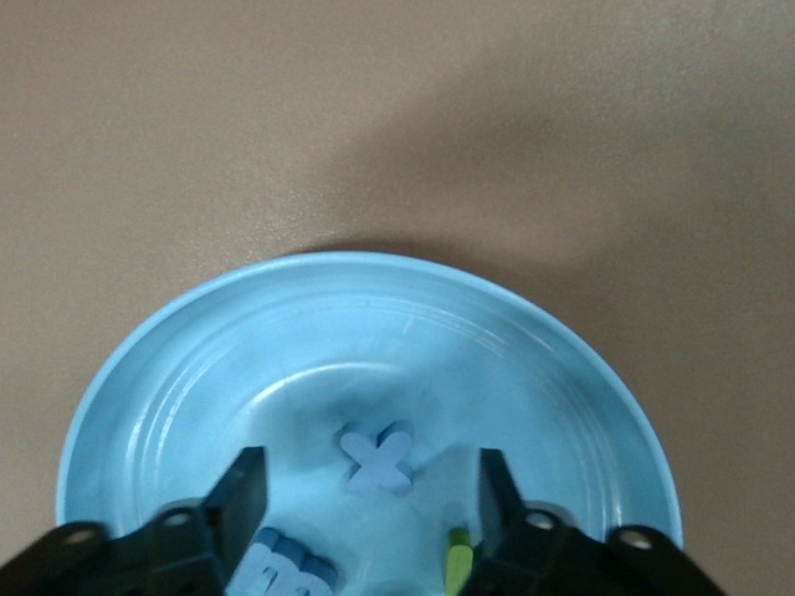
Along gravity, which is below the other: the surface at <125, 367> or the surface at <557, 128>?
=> the surface at <557, 128>
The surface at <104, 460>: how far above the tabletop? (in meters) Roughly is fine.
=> approx. 0.02 m
